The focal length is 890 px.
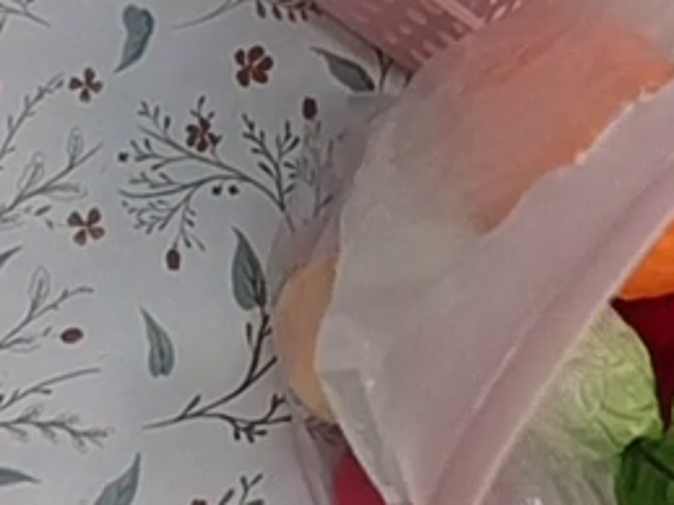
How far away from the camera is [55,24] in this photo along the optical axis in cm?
33.2

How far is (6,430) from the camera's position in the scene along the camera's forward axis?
1.056 feet

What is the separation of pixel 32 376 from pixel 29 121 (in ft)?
0.318

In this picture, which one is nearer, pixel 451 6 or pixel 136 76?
pixel 451 6

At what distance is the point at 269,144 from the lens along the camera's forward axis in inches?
14.03

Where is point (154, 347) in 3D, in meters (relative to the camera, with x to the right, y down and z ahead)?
(-0.070, 0.038, 0.340)

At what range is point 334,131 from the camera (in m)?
0.364

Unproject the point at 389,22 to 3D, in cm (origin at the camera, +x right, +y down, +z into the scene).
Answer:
(1.9, -8.7, 32.9)

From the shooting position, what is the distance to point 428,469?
9.3 cm

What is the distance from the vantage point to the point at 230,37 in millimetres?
353

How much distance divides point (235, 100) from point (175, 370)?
0.110 meters

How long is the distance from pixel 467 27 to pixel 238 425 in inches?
6.95

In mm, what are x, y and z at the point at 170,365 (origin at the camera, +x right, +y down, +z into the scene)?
(-65, 45, 342)

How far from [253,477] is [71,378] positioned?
0.081m

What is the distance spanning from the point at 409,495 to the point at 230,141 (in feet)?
0.892

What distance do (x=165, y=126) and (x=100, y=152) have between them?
0.028 metres

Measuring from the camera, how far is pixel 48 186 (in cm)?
33.0

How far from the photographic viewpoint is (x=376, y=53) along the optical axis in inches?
14.62

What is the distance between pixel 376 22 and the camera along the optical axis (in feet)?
1.109
